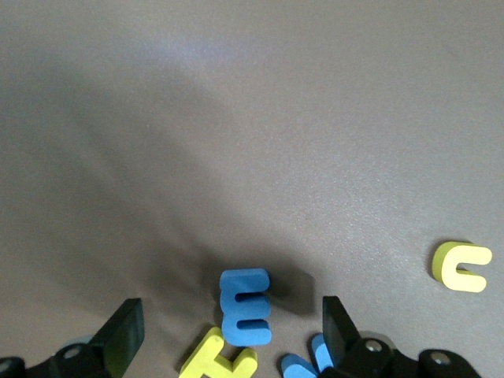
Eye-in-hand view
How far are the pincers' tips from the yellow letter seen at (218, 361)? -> 29 mm
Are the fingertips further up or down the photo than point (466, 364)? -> up
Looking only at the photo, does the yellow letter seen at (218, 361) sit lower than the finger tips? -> yes
